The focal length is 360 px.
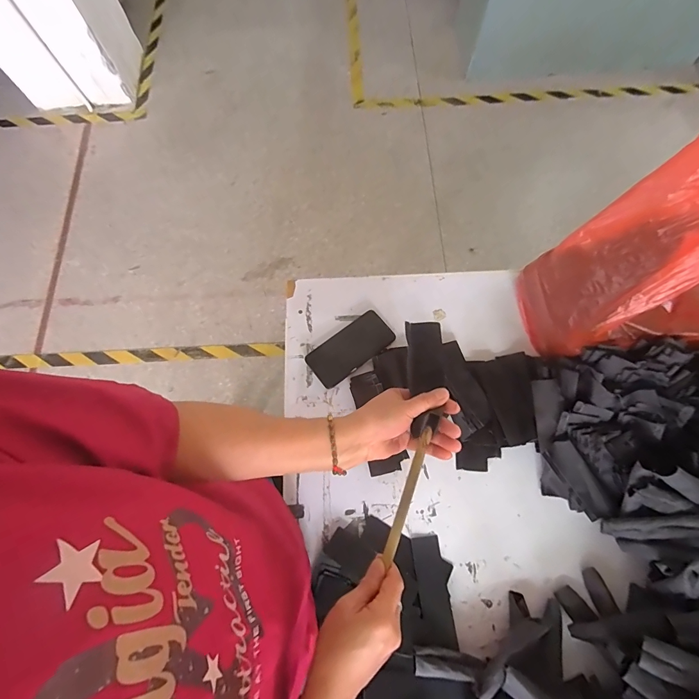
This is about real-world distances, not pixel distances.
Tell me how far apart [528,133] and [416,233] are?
97.2 centimetres

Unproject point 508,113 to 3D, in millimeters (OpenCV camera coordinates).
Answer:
(877, -1297, 1975)

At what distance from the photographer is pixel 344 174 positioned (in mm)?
1806

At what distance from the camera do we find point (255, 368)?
1504 millimetres

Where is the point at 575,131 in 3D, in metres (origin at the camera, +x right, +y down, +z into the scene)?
(1.236, -1.194, 1.962)

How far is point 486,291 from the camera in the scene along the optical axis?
71.5 cm

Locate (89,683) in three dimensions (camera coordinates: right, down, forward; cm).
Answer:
(-13.1, 16.9, 18.1)

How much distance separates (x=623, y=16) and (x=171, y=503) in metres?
2.779

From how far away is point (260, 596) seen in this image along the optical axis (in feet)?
1.111

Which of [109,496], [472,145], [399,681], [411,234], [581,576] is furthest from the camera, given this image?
[472,145]

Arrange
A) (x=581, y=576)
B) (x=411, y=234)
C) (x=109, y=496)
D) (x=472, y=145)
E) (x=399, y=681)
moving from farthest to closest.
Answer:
(x=472, y=145), (x=411, y=234), (x=581, y=576), (x=399, y=681), (x=109, y=496)

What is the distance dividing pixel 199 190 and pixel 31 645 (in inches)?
77.66

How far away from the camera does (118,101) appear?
2.045 meters

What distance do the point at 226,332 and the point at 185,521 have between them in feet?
4.346

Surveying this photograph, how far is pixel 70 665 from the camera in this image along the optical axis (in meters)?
0.177

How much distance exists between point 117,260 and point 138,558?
1.761m

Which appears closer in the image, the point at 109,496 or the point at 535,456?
the point at 109,496

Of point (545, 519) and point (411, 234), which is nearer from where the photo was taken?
point (545, 519)

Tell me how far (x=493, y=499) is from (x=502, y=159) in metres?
1.883

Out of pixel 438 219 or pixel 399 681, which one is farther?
pixel 438 219

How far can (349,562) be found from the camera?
56.9 cm

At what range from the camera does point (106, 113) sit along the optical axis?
1.955m

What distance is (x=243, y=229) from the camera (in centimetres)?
171.1
